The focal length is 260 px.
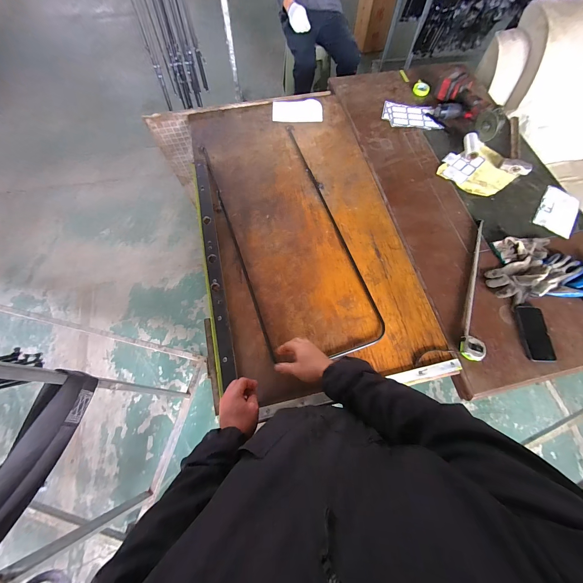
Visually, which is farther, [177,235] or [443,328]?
[177,235]

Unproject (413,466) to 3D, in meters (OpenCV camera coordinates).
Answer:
(0.127, 0.181, 0.267)

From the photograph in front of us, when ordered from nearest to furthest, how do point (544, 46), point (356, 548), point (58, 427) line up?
point (356, 548) < point (58, 427) < point (544, 46)

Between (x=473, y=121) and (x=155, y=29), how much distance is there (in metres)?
1.73

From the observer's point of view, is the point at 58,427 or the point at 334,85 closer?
the point at 58,427

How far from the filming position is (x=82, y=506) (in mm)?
1184

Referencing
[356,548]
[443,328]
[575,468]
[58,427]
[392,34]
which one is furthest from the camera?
[392,34]

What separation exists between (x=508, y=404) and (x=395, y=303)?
1.19m

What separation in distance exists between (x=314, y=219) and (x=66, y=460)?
159.6 centimetres

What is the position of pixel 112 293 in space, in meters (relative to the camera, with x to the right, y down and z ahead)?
(-1.094, 0.010, 1.571)

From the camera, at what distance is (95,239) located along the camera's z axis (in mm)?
1671

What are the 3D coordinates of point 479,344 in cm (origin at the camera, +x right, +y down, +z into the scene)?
(51.0, 14.4, 69.8)

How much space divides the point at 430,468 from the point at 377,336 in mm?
494

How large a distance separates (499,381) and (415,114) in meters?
1.07

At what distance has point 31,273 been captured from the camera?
160.2cm

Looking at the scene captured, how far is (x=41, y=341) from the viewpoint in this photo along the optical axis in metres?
1.47

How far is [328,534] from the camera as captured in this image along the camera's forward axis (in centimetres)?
19.8

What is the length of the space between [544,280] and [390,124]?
80.9 centimetres

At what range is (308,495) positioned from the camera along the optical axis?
0.24 metres

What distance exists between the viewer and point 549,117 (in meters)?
1.30

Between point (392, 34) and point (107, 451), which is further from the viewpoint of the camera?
point (392, 34)

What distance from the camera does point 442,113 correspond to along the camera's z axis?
1.06 m

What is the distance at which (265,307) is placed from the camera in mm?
764
